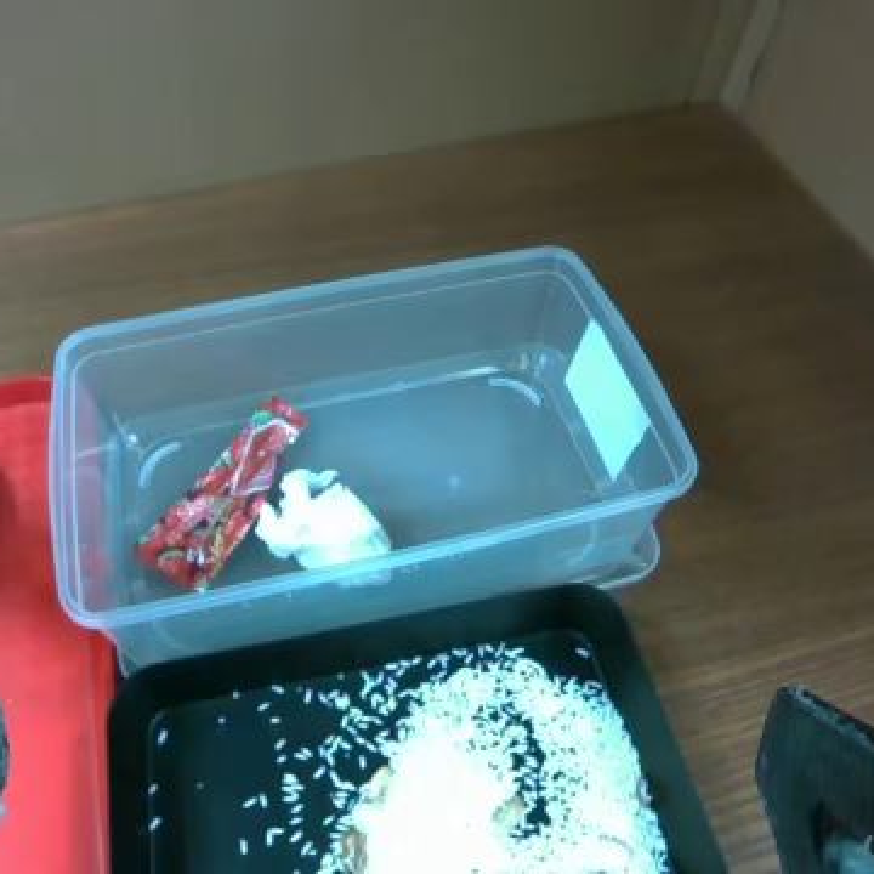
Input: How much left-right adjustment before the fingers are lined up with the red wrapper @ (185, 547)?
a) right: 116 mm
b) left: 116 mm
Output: b
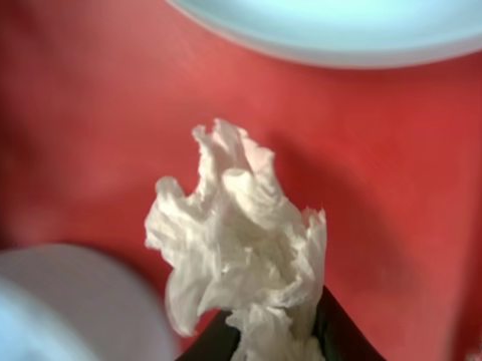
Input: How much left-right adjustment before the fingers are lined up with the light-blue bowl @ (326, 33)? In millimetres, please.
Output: Right: 13 mm.
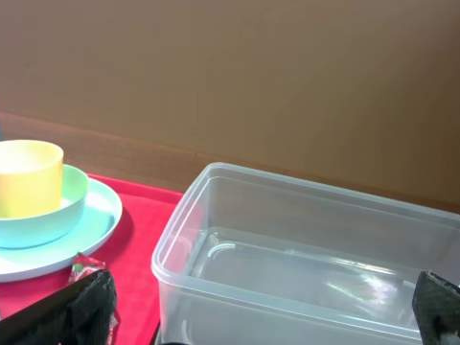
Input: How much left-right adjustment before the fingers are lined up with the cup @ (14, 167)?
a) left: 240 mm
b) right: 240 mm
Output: a
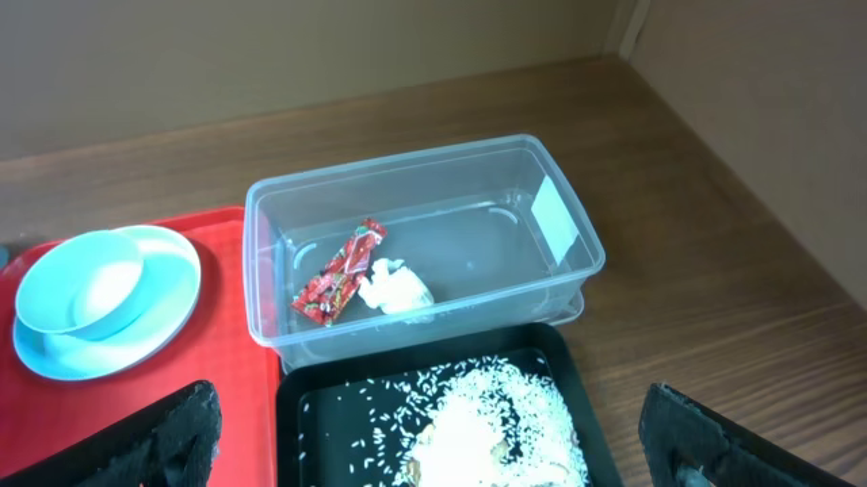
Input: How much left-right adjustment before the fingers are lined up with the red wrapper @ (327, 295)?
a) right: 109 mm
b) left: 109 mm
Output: b
